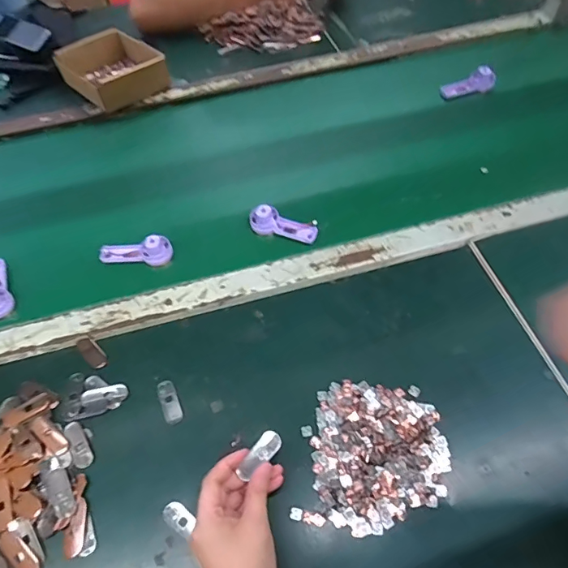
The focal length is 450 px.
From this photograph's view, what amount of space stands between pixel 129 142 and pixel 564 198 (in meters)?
0.756

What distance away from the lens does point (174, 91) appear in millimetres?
807

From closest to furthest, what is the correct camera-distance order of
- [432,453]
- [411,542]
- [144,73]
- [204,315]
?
[411,542] < [432,453] < [204,315] < [144,73]

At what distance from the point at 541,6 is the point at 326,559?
3.410ft

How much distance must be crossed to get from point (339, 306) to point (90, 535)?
1.138 ft

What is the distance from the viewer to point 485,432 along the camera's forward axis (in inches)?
17.81

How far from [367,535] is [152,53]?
805 mm

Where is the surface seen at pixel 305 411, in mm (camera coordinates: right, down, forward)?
(23, 136, 472)

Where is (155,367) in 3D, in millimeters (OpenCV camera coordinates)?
(-146, 95, 509)

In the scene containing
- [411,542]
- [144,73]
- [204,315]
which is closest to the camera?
[411,542]

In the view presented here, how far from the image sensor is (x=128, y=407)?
0.483 metres

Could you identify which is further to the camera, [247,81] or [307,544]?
[247,81]

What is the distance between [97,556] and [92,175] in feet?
2.386

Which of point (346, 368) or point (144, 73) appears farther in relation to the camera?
point (144, 73)

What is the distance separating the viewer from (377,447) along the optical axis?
0.440 m

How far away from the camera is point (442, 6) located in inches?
39.25

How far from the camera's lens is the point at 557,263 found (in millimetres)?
586

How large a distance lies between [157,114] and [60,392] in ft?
1.859

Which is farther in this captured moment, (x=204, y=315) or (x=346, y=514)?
(x=204, y=315)

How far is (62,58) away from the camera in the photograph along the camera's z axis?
81.2 centimetres

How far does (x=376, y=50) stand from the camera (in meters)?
0.854

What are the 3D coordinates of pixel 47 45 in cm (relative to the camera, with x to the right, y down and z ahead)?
(-42.3, -42.6, 82.4)

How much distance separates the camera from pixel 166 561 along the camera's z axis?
40.1 cm
